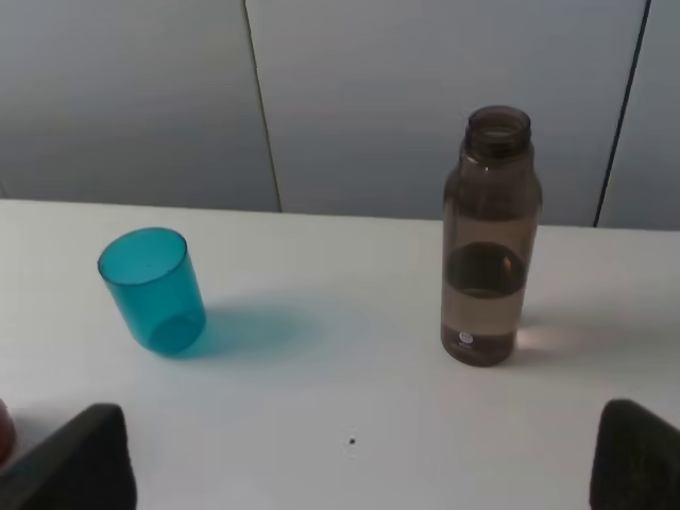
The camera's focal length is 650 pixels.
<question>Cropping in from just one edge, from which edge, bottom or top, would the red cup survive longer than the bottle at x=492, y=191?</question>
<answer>top</answer>
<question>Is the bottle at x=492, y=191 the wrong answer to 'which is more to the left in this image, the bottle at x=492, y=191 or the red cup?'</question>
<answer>yes</answer>
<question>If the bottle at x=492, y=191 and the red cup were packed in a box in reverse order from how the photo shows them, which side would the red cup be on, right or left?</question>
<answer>right</answer>
